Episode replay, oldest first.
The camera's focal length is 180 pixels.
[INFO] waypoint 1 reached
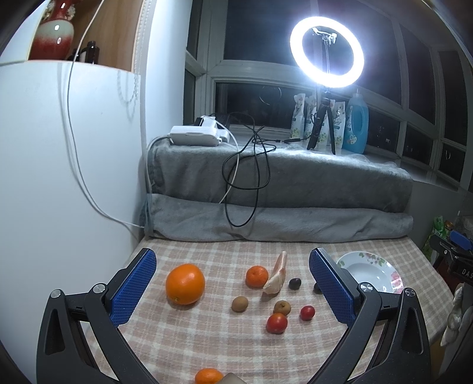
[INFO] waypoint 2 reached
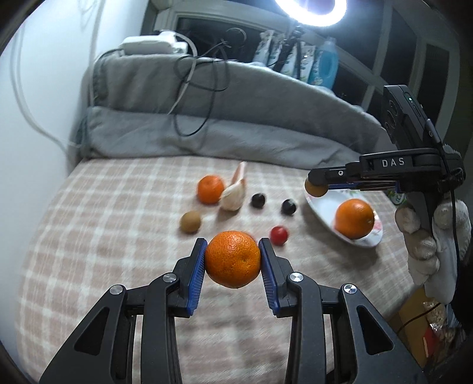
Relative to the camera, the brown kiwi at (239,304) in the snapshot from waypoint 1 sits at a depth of 0.253 m.
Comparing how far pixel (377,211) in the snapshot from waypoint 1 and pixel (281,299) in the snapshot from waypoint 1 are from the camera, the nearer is pixel (281,299) in the snapshot from waypoint 1.
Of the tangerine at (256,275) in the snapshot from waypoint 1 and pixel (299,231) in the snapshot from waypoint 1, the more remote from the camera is pixel (299,231) in the snapshot from waypoint 1.
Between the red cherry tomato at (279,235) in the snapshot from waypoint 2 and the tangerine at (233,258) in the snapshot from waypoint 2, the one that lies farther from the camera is the red cherry tomato.
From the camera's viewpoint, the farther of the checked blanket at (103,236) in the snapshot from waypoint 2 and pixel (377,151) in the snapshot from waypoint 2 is pixel (377,151) in the snapshot from waypoint 2.
